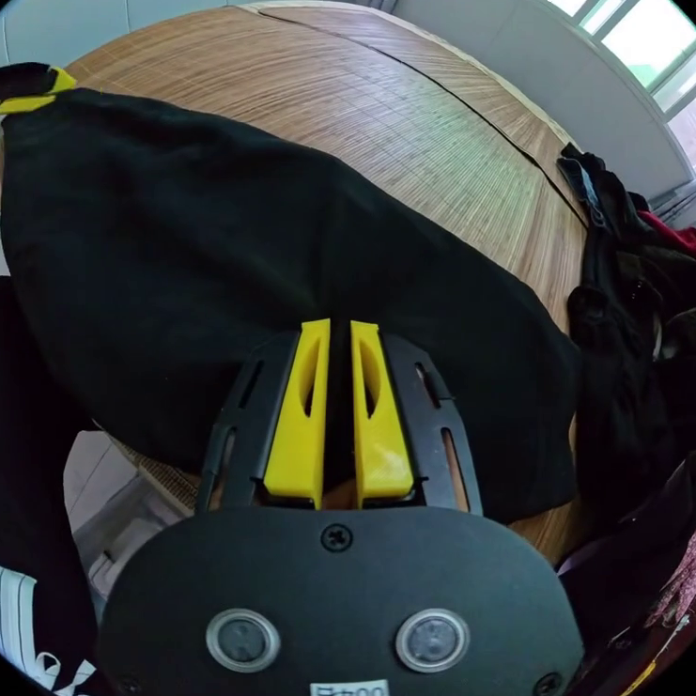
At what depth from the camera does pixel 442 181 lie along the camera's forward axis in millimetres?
281

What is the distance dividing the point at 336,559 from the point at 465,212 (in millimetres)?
349

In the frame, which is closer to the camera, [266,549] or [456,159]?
[266,549]

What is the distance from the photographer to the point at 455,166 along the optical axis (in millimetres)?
300

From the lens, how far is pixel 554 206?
0.382m

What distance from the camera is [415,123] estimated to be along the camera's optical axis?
0.304 meters

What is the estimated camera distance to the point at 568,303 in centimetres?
31.0

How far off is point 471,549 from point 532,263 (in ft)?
1.256

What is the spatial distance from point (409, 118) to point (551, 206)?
32.7 centimetres

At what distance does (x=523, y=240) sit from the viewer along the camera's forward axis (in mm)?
307

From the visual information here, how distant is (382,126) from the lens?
279mm

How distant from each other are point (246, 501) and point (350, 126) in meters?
0.381

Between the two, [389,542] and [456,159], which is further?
[456,159]

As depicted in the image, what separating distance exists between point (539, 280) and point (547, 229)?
0.140 m

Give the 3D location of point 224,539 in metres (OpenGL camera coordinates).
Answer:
(-0.026, -0.041, -0.044)

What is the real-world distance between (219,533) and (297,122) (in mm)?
366

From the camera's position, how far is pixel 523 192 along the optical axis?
1.141 feet

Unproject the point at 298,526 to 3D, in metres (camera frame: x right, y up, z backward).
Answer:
(-0.010, -0.038, -0.048)

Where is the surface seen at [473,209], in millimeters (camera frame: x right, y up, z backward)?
(164, 176, -286)

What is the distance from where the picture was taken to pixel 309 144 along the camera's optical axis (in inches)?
9.21
